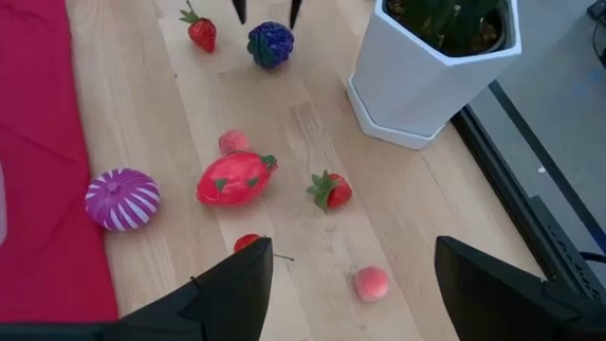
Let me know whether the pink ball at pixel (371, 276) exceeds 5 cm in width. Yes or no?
No
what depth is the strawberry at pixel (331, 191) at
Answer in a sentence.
From the viewpoint of this photo, the strawberry at pixel (331, 191) is 32.8 cm away.
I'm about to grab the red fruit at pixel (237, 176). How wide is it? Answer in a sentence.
For the red fruit at pixel (237, 176), the width is 6.0 cm.
